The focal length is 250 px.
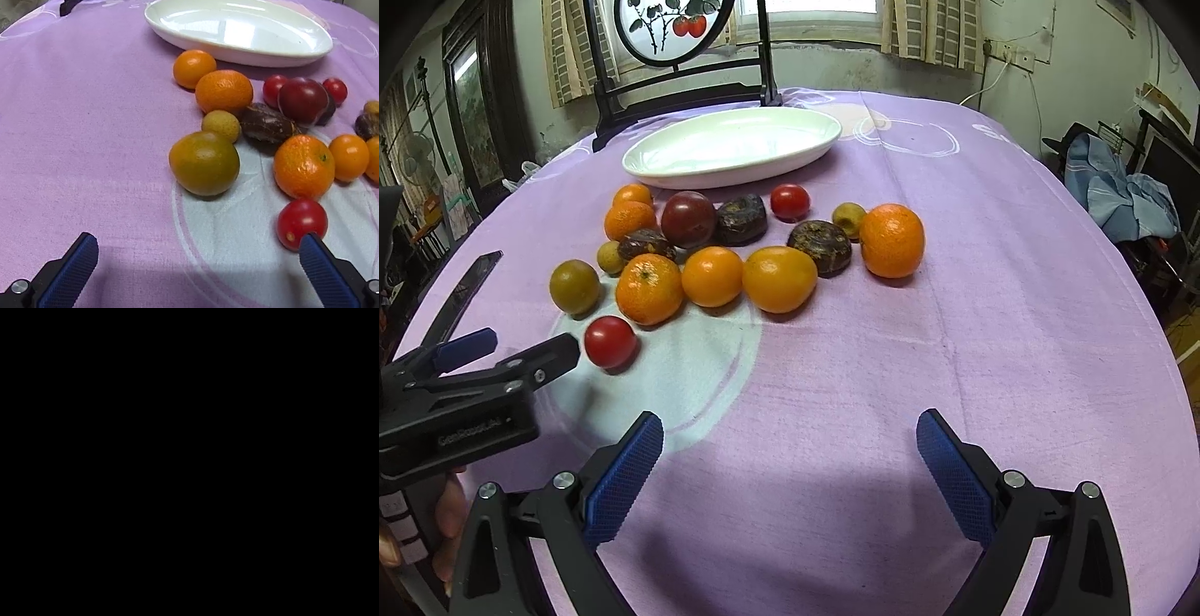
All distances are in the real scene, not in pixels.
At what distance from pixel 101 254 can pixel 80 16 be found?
1.411 ft

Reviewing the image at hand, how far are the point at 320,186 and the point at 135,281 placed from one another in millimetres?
121

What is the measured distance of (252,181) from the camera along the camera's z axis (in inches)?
6.29

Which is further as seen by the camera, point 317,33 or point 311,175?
point 317,33

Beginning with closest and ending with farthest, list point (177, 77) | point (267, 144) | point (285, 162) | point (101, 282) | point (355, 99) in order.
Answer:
1. point (101, 282)
2. point (285, 162)
3. point (267, 144)
4. point (177, 77)
5. point (355, 99)

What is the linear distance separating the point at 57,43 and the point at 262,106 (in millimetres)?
306

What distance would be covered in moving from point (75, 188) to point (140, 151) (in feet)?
0.174

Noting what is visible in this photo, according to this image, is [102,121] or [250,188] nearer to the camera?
[250,188]

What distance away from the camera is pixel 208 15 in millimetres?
347

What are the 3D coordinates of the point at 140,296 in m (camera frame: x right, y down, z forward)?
(-0.026, 0.073, 0.111)

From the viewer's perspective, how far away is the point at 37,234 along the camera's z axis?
12.9 cm

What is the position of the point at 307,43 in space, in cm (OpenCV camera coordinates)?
(17.0, -16.4, 30.2)

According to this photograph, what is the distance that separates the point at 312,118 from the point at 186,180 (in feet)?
0.349

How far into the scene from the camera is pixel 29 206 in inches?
5.54

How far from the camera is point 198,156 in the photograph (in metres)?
0.133

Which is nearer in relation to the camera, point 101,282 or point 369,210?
point 101,282

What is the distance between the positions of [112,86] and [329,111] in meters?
0.203

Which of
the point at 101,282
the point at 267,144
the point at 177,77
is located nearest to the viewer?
the point at 101,282

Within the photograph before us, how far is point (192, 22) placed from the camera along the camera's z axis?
325 millimetres

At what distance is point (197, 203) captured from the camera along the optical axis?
0.487 ft

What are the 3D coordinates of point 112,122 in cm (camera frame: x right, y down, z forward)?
(-6.2, -2.6, 19.2)

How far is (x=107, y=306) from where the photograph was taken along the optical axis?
0.347 ft

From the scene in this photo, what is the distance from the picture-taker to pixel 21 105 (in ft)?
0.683
